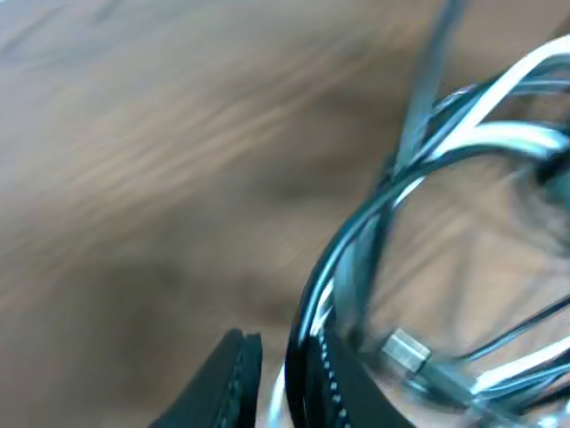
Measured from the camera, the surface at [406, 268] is 29.5 cm away.
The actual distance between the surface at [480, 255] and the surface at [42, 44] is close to 46.2 cm.
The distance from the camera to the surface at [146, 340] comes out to 25.4 cm.
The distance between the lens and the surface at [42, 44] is 39.1 cm.
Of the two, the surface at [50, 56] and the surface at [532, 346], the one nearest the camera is the surface at [532, 346].
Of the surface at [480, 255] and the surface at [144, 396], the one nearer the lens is the surface at [144, 396].
